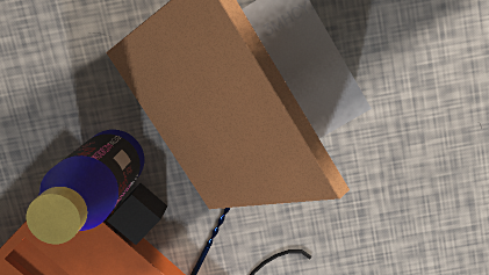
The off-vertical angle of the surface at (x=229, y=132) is 39°.
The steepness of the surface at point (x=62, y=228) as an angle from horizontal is 0°.
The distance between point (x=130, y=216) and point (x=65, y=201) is 10.9 cm.
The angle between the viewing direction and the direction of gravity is 14°.
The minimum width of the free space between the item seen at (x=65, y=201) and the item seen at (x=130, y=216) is 0.4 cm.
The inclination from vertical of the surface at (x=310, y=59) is 90°.
